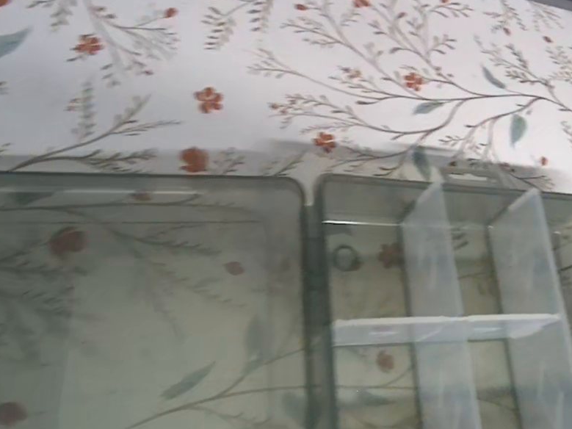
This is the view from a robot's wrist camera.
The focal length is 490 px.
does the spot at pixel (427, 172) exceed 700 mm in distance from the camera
no
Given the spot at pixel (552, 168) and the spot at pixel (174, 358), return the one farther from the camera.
the spot at pixel (552, 168)
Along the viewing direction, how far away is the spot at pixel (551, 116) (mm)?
374 mm
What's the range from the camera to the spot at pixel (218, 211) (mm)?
295 mm
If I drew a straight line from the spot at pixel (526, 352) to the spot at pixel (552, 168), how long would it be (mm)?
152 mm
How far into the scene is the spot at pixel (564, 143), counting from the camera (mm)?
366 mm
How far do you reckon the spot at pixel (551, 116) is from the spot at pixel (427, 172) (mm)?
136 mm
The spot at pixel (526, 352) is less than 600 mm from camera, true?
yes
